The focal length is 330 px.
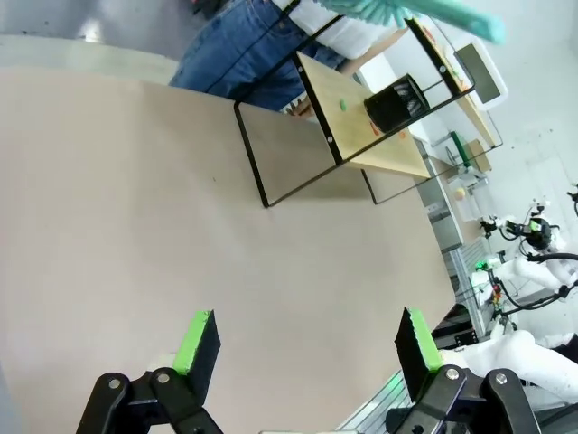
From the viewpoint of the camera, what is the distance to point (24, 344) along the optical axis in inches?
8.59

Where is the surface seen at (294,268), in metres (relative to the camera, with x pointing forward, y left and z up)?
(0.527, -0.007, -0.076)

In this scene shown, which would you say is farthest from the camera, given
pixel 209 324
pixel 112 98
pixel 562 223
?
pixel 562 223

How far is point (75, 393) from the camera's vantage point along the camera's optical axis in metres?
0.237

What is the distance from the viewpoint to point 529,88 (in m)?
2.552

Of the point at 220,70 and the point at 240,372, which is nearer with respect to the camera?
the point at 240,372

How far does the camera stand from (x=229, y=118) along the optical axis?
0.546 m

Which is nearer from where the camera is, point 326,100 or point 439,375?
point 439,375

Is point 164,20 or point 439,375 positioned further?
point 164,20

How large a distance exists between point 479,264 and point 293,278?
6.499 feet

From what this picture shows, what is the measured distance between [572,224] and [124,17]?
4.020 m

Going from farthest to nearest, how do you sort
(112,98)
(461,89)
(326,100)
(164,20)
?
(164,20)
(326,100)
(112,98)
(461,89)

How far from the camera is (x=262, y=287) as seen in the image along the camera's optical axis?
1.521 ft

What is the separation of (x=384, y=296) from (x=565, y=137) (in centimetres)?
321.8

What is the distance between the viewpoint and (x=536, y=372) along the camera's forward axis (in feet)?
2.068

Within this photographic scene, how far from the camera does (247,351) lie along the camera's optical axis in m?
0.404

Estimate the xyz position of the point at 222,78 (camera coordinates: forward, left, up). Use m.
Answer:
(0.793, 0.179, 0.379)

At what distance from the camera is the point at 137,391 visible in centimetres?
8.8

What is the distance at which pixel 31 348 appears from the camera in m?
0.222

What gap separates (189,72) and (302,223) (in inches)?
21.72

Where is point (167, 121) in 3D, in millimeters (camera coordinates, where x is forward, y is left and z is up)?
(443, 181, 148)

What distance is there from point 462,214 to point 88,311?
209.8 centimetres

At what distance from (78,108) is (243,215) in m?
0.285
